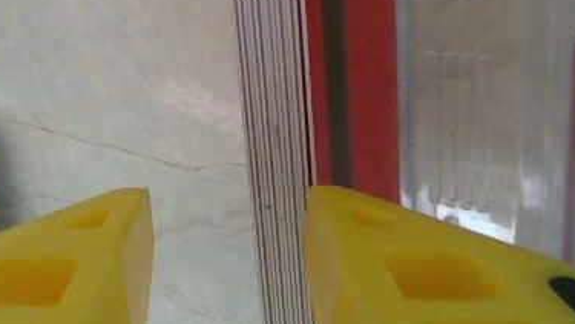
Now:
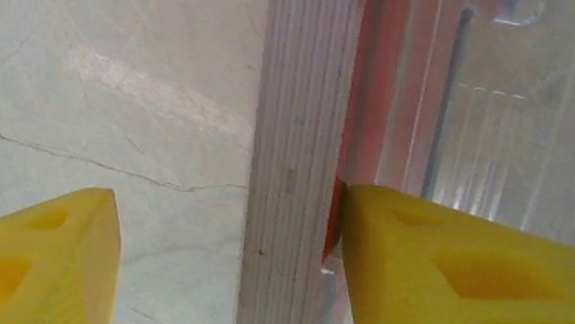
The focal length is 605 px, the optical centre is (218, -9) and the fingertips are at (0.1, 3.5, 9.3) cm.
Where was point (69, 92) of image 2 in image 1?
[94, 87]
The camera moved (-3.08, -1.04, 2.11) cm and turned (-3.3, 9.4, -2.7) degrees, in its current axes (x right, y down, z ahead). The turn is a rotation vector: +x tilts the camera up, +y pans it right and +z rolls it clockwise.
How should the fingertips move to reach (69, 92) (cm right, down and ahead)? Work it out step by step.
Match in image 1: (94, 87)
Lens distortion: small
Corrected for the turn = (94, 87) rotated by (3.3, -9.4, 2.7) degrees = (-17, 47)
Shift in x = -17 − 69 = -86 px
Pixels from centre = -17 − 218 = -235 px
Depth = (focal length × move right − pixels from centre × move ahead) ÷ shift = (605 × (-3.08) − (-235) × 2.11) ÷ (-86) = (-1863.4 − (-495.85)) ÷ (-86) = -1367.55 ÷ (-86) = 15.9 cm
Right of the camera = (x − centre x) × depth ÷ focal length = (69 − 218) × 15.9 ÷ 605 = -3.9 cm
Down from the camera = (y − centre y) × depth ÷ focal length = (92 − (-9)) × 15.9 ÷ 605 = 2.7 cm
Offset = (right, down, depth) − fingertips = (-3.9, 2.7, 15.9) − (0.1, 3.5, 9.3) = (-4.0, -0.8, 6.6) cm
Is that point where the fingertips would close? no
